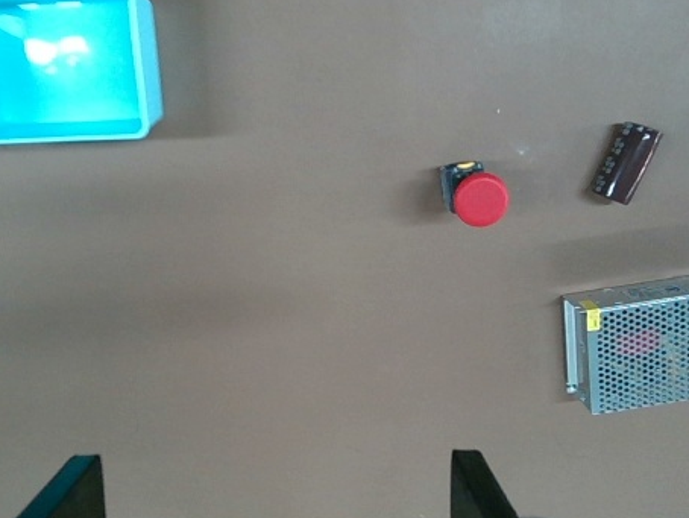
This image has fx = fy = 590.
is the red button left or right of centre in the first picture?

right

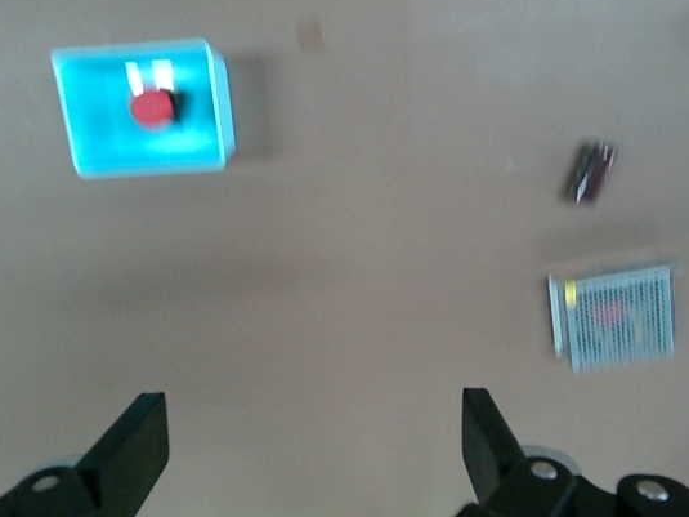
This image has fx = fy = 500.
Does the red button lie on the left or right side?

left

